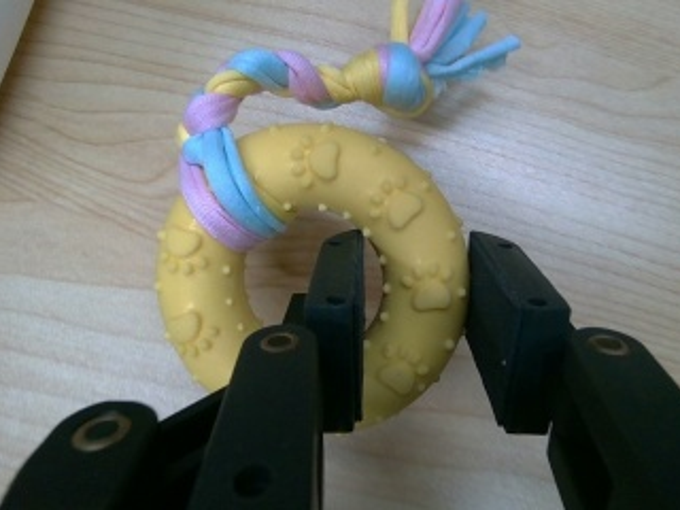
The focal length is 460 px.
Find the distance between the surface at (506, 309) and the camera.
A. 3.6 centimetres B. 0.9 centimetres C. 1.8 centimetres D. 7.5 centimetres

D. 7.5 centimetres

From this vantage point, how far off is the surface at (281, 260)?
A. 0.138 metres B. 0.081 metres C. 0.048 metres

A. 0.138 metres

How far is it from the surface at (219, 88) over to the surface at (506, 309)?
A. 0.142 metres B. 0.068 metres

B. 0.068 metres

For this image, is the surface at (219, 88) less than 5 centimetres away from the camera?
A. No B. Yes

A. No

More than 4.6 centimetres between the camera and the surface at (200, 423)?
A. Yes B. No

A. Yes

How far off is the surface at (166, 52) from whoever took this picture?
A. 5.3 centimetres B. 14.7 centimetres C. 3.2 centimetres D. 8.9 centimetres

B. 14.7 centimetres

